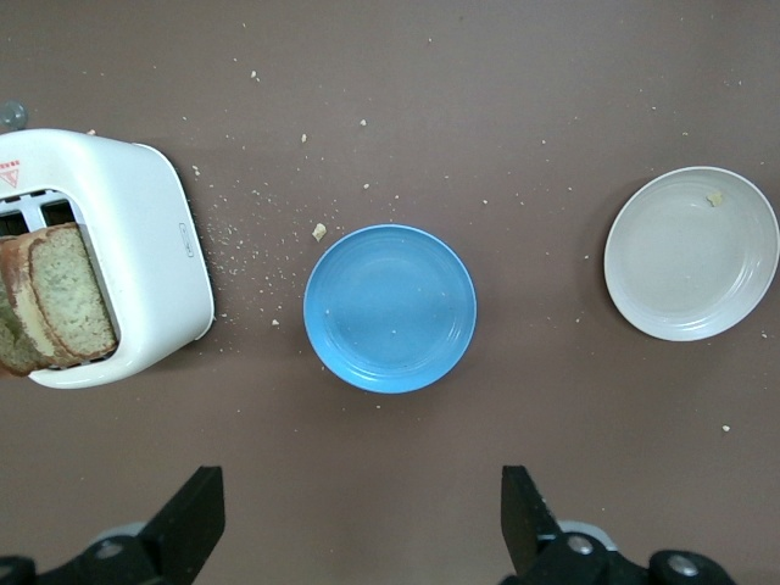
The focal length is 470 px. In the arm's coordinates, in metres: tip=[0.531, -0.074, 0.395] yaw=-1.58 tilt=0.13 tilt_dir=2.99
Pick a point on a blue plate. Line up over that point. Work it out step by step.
Blue plate: pixel (388, 299)
Where the gripper would land: (391, 278)
Error right in the picture: about -0.005 m
Error up in the picture: about -0.024 m
Picture right, in the arm's axes = (cos(yaw), sin(yaw)) = (cos(-1.58), sin(-1.58)) = (-0.009, -1.000)
Picture up, in the arm's axes = (-sin(yaw), cos(yaw)) = (1.000, -0.009)
Move = error right * picture right + error up * picture up = -0.005 * (-0.009, -1.000) + (-0.024) * (1.000, -0.009) = (-0.024, 0.005) m
Goal = tip + move = (0.531, -0.074) + (-0.024, 0.005) = (0.507, -0.069) m
Distance to move = sqrt((-0.024)^2 + 0.005^2) = 0.025 m
Lined up to begin with (within 0.02 m)? 0.025 >= 0.02, so no
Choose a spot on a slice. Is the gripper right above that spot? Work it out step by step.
Slice: pixel (50, 280)
Where the gripper would land: (391, 278)
Error right in the picture: about -0.267 m
Error up in the picture: about 0.034 m
Picture right, in the arm's axes = (cos(yaw), sin(yaw)) = (cos(-1.58), sin(-1.58)) = (-0.009, -1.000)
Picture up, in the arm's axes = (-sin(yaw), cos(yaw)) = (1.000, -0.009)
Move = error right * picture right + error up * picture up = -0.267 * (-0.009, -1.000) + 0.034 * (1.000, -0.009) = (0.036, 0.267) m
Goal = tip + move = (0.531, -0.074) + (0.036, 0.267) = (0.567, 0.193) m
Distance to move = sqrt(0.036^2 + 0.267^2) = 0.269 m
Lined up (within 0.02 m)? 0.269 >= 0.02, so no
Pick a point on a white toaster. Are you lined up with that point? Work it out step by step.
White toaster: pixel (61, 176)
Where the gripper would land: (391, 278)
Error right in the picture: about -0.264 m
Error up in the picture: about 0.116 m
Picture right, in the arm's axes = (cos(yaw), sin(yaw)) = (cos(-1.58), sin(-1.58)) = (-0.009, -1.000)
Picture up, in the arm's axes = (-sin(yaw), cos(yaw)) = (1.000, -0.009)
Move = error right * picture right + error up * picture up = -0.264 * (-0.009, -1.000) + 0.116 * (1.000, -0.009) = (0.118, 0.263) m
Goal = tip + move = (0.531, -0.074) + (0.118, 0.263) = (0.649, 0.189) m
Distance to move = sqrt(0.118^2 + 0.263^2) = 0.288 m
Lined up (within 0.02 m)? 0.288 >= 0.02, so no
